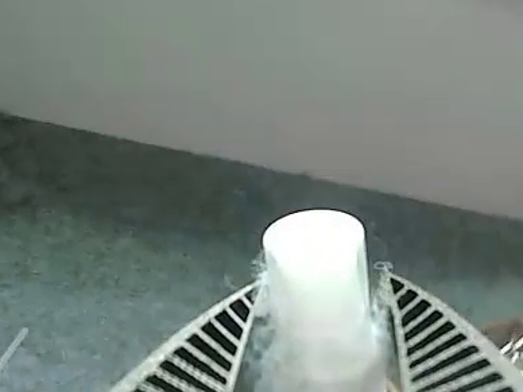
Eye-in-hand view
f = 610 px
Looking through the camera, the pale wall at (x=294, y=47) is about 456 mm away.
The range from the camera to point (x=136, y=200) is 449 mm.
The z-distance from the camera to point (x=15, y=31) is 430 mm.
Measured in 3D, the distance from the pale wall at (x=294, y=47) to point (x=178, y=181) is 135 mm.
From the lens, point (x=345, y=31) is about 451 mm away.
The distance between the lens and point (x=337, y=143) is 520 mm.
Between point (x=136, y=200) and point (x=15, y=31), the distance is 137 mm.
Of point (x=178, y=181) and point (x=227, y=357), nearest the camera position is point (x=227, y=357).
